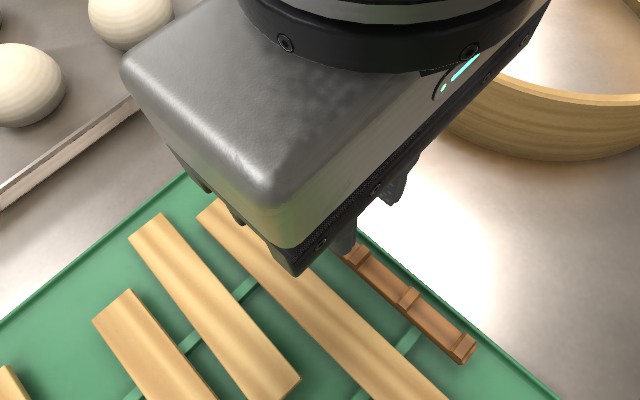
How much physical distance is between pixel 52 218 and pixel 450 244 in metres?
0.302

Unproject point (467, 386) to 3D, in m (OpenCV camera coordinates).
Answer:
(0.090, 0.114, 0.243)

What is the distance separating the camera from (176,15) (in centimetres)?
39.3

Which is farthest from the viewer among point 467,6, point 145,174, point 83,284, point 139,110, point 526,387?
point 139,110

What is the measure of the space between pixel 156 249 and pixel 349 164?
9.49 inches

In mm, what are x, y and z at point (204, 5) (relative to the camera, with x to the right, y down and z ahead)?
(-24, -40, 82)

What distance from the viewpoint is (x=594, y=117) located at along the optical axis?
0.260m

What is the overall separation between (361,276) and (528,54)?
260 mm

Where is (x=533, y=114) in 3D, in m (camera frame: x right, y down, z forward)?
(0.144, -0.058, 0.269)

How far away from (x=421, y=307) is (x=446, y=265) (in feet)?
0.157

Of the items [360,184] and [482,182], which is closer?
[360,184]

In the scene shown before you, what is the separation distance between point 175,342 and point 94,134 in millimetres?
184

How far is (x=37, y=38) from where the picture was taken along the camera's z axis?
387 millimetres

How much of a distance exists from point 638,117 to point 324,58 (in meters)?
0.284

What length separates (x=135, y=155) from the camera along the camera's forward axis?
1.081ft

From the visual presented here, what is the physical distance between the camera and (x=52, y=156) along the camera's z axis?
0.306 meters

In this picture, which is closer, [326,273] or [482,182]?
[326,273]

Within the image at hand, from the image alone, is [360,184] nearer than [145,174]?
Yes

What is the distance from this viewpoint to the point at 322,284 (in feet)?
0.850

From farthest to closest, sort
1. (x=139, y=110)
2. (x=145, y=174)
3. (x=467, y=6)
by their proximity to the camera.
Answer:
(x=139, y=110) → (x=145, y=174) → (x=467, y=6)

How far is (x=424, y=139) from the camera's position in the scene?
111 mm

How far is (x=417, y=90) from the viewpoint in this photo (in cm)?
7.8

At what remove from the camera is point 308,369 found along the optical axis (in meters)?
0.251
